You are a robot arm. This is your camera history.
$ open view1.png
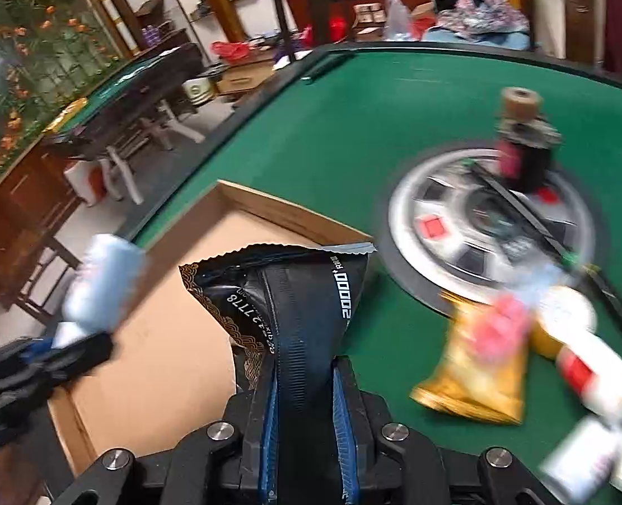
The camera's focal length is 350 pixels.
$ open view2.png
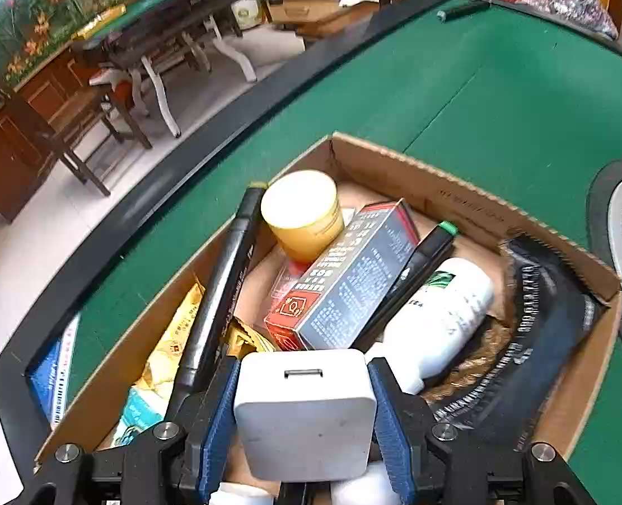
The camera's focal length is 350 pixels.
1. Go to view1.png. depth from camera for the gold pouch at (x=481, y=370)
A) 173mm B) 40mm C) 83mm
A) 173mm
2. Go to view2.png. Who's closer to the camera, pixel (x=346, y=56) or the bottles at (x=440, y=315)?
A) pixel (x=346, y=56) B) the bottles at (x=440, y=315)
B) the bottles at (x=440, y=315)
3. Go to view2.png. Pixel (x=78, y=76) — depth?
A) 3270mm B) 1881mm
B) 1881mm
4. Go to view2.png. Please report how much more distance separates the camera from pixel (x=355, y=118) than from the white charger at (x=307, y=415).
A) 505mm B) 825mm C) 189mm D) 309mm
C) 189mm
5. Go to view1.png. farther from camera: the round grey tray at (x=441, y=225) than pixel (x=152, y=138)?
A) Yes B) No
B) No
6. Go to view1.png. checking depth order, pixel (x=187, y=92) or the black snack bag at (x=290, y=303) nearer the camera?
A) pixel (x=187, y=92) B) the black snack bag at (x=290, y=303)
B) the black snack bag at (x=290, y=303)
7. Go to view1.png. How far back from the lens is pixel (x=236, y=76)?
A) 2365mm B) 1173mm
A) 2365mm
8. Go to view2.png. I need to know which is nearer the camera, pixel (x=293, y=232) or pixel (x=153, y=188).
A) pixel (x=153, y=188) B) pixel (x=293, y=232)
B) pixel (x=293, y=232)
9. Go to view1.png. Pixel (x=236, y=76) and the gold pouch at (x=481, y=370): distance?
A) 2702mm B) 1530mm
A) 2702mm
